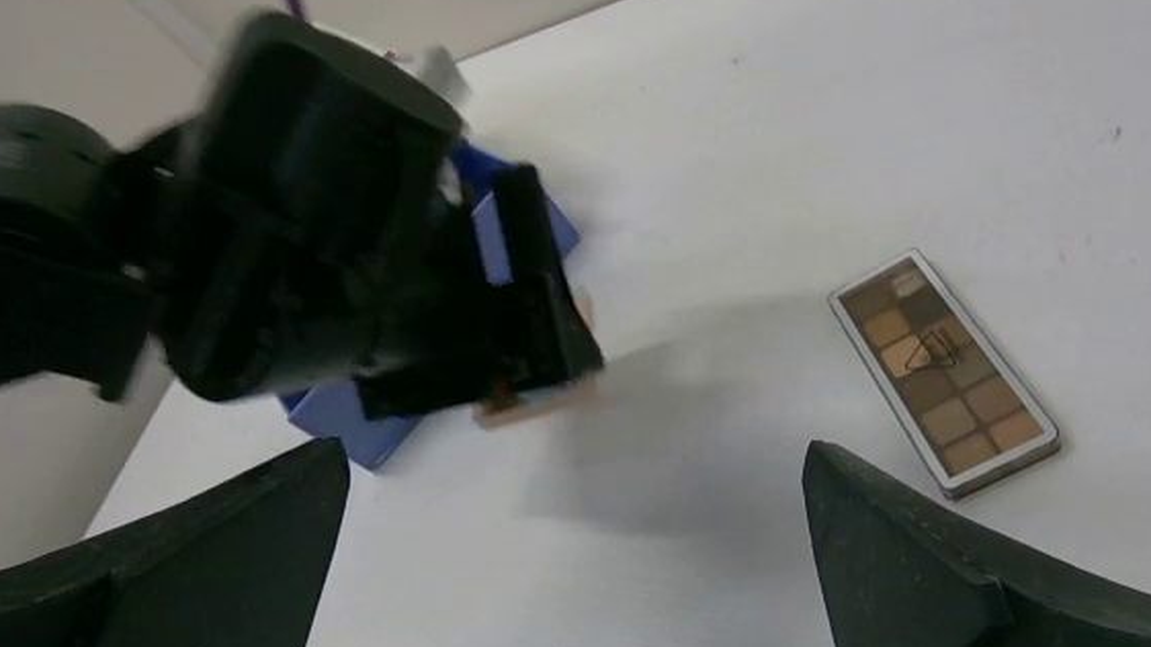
Operator: How wide is the long eyeshadow palette located at x=977, y=426 where the fingers would close on it? Answer in millimetres.
Robot: roughly 52 millimeters
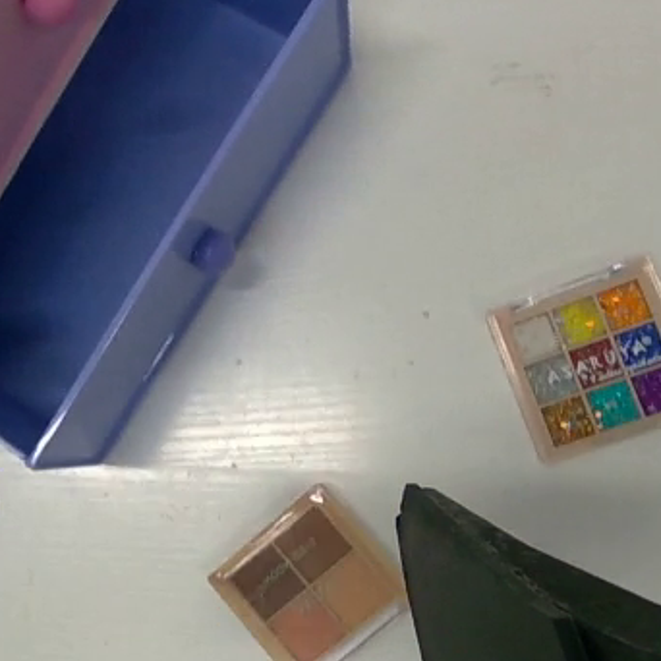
Operator: How wide is the four-pan eyeshadow palette located at x=312, y=588 where the fingers would close on it? Answer in millimetres.
Robot: roughly 68 millimeters
